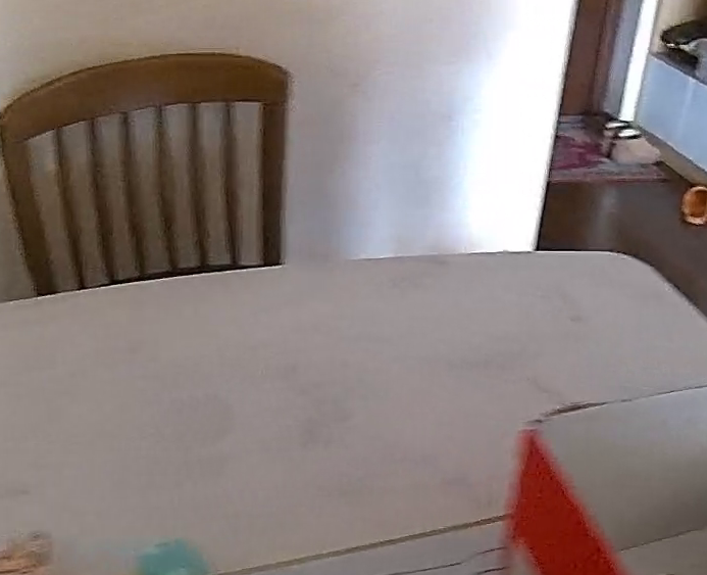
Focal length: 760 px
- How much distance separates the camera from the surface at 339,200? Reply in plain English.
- The surface at 339,200 is at a depth of 54.5 inches.
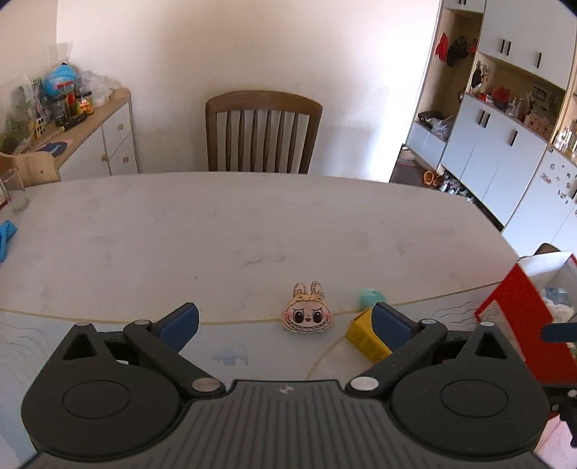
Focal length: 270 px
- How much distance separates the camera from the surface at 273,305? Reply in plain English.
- The surface at 273,305 is at a depth of 11.7 inches.
